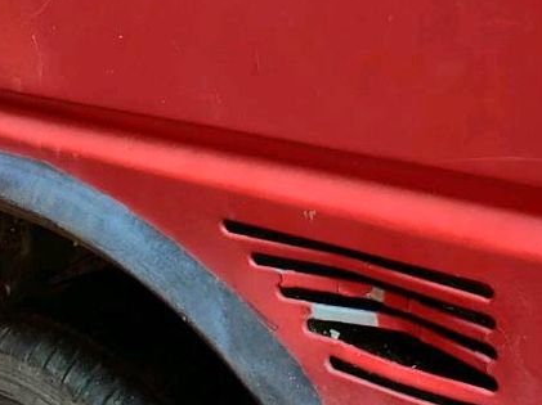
**Distance, the vent slot near (x=359, y=256) to the fender vent grille near (x=388, y=318)?
a) 113 mm b) 65 mm**
b

**Estimate the camera's range to the point at (x=377, y=338).
a) 1115 mm b) 700 mm**
a

**distance from camera to the fender vent grille near (x=388, y=318)?
a) 1094 mm b) 2156 mm c) 8362 mm d) 4246 mm**
a

**What's the depth of the vent slot near (x=359, y=256) in this frame?
a) 1089 mm b) 286 mm c) 697 mm d) 446 mm**
a

**i need the depth for the black plastic wheel arch trim near (x=65, y=219)
a) 2591 mm b) 574 mm c) 1220 mm d) 5502 mm**
c

**Could you estimate how far the point at (x=295, y=54) is from the camera?
a) 2165 mm b) 534 mm c) 1075 mm**
c

**Less than 3000 mm from the camera: is that where the point at (x=228, y=67) is?
a) Yes b) No**
a

